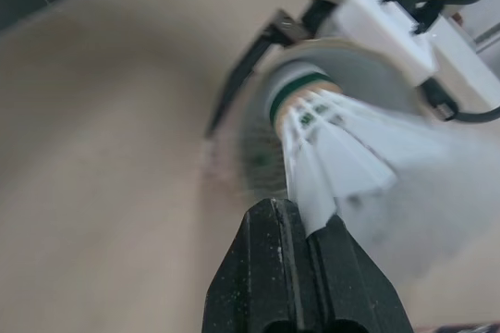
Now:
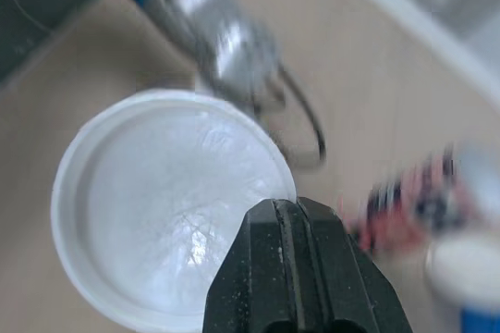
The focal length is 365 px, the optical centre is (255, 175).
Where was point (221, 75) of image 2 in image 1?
moved
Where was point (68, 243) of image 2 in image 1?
moved
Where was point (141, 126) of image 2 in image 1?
moved
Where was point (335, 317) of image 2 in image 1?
on the gripper
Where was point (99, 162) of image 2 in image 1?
moved
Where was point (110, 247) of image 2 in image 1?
moved
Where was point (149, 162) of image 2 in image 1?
moved
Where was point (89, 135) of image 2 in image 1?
moved
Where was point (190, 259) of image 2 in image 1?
out of view
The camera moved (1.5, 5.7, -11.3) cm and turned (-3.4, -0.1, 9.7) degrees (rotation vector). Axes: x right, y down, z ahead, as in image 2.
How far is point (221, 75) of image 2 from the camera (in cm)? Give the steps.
In image 1: it moved, so can't triangulate
Estimated depth ~ 28.2 cm
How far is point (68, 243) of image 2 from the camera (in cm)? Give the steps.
In image 1: it moved, so can't triangulate
Estimated depth ~ 9.9 cm
